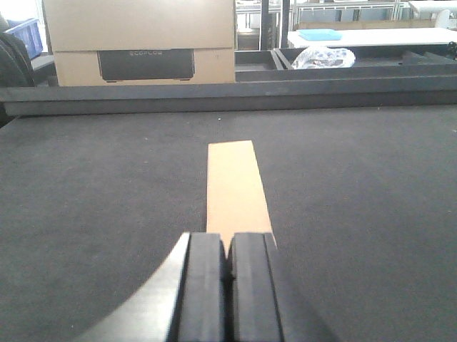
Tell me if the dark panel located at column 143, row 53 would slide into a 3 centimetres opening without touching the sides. nope
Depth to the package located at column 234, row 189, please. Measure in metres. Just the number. 0.338
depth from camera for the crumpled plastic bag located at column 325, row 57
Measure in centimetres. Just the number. 160.1
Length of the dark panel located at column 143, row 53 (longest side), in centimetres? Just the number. 24.2
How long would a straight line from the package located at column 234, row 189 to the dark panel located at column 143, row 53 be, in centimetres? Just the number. 67.0
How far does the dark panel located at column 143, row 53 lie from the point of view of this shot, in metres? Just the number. 0.905
